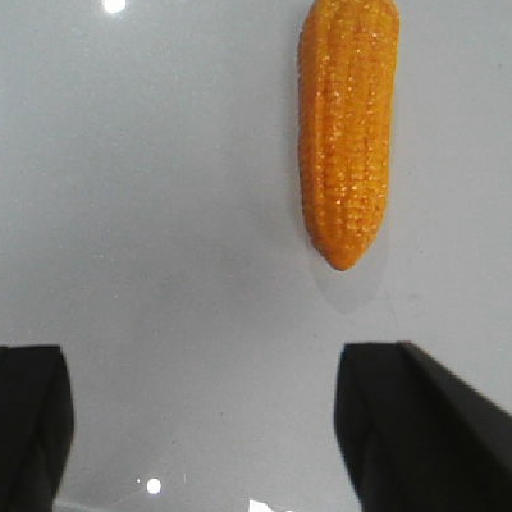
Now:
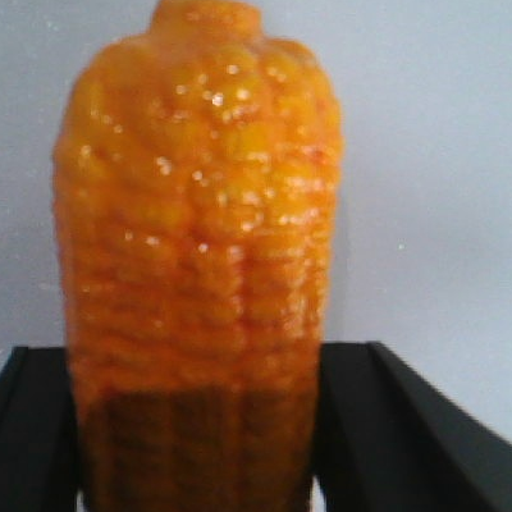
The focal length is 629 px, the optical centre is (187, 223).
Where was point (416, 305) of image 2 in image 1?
[430, 126]
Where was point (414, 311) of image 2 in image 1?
[429, 128]
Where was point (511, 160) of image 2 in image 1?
[467, 74]
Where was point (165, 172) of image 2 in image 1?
[352, 9]
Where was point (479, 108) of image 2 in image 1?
[453, 54]
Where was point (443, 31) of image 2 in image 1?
[438, 27]
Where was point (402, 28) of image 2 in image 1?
[423, 25]
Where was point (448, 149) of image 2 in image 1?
[442, 68]
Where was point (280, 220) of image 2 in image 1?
[385, 27]
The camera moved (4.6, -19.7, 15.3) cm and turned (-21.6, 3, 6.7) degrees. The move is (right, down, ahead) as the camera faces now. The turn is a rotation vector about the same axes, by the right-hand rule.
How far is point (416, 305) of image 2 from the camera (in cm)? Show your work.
In image 1: (430, 126)
Lens distortion: small
Corrected for the turn = (430, 126) rotated by (21.6, -3, -6.7) degrees = (397, -172)
Shift in y = -172 - 305 = -477 px
Pixels from centre = -172 - 223 = -395 px
Depth = (focal length · move down - pixels from centre · move ahead) / shift = (629 · (-19.7) - (-395) · 15.3) / (-477) = (-12391.3 - (-6043.5)) / (-477) = -6347.8 / (-477) = 13.3 cm
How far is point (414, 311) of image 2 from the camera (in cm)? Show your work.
In image 1: (429, 128)
Lens distortion: small
Corrected for the turn = (429, 128) rotated by (21.6, -3, -6.7) degrees = (396, -169)
Shift in y = -169 - 311 = -480 px
Pixels from centre = -169 - 223 = -392 px
Depth = (focal length · move down - pixels from centre · move ahead) / shift = (629 · (-19.7) - (-392) · 15.3) / (-480) = (-12391.3 - (-5997.6)) / (-480) = -6393.7 / (-480) = 13.3 cm
